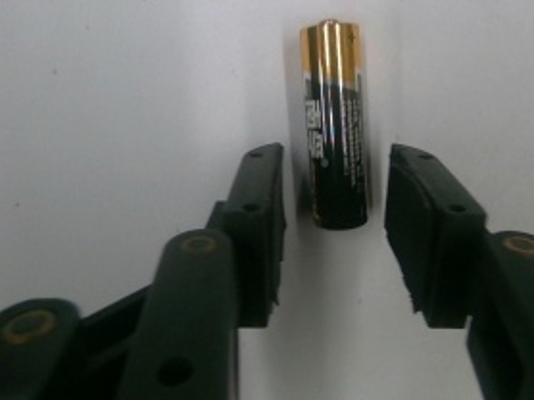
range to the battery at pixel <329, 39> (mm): 95
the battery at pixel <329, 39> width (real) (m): 0.013
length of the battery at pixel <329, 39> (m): 0.049
